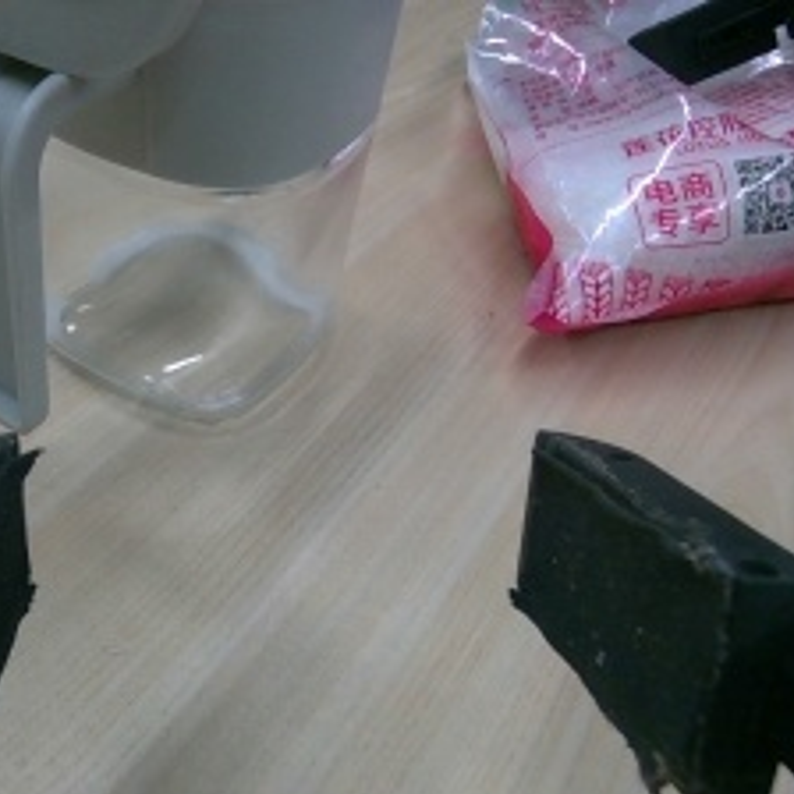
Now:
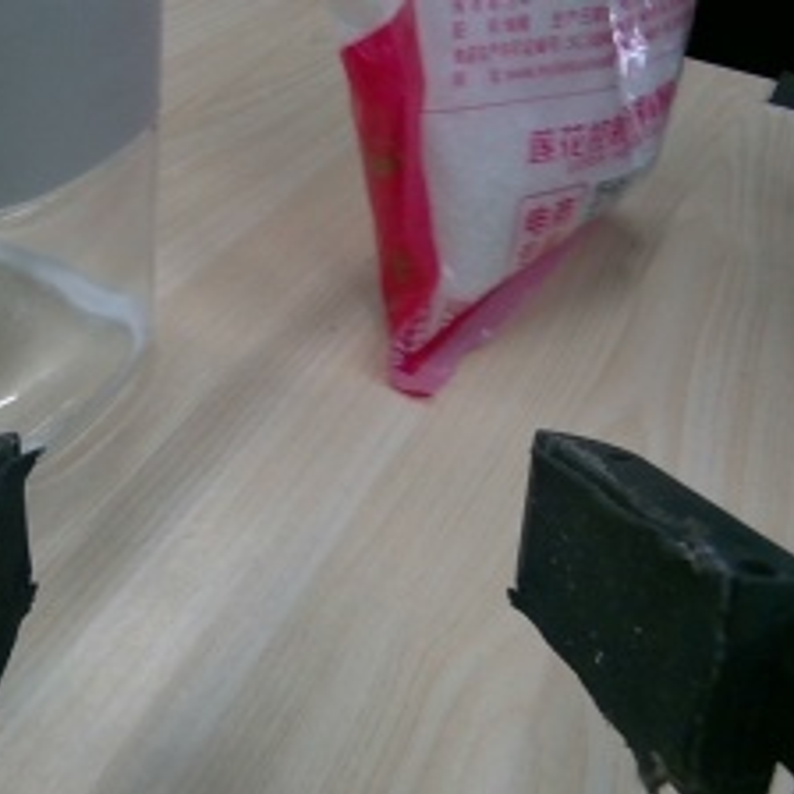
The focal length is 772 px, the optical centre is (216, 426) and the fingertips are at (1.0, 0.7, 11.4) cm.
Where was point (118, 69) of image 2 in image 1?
[365, 74]
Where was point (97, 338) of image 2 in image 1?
[279, 313]
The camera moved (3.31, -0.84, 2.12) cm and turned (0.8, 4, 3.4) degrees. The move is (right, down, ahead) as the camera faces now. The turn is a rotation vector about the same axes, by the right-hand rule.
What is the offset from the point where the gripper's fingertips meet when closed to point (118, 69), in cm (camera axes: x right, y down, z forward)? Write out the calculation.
Match in image 1: (365, 74)
Lens distortion: small
Without the rotation = (365, 74) rotated by (-0.8, -4, -3.4) degrees = (289, 84)
Disparity in x = 289 - 118 = 171 px
Pixels from centre = 289 - 216 = 73 px
Depth = (focal length * move right - pixels from centre * move ahead) / disparity = (772 * 3.31 - 73 * 2.12) / 171 = (2555.32 - 154.76) / 171 = 2400.56 / 171 = 14.0 cm
Right of the camera = (x - centre x) * depth / focal length = (118 - 216) * 14.0 / 772 = -1.8 cm
Down from the camera = (y - centre y) * depth / focal length = (69 - 426) * 14.0 / 772 = -6.5 cm
From the fingertips = (right, down, depth) - fingertips = (-1.8, -6.5, 14.0) - (1.0, 0.7, 11.4) = (-2.8, -7.2, 2.6) cm
Between the fingers? no
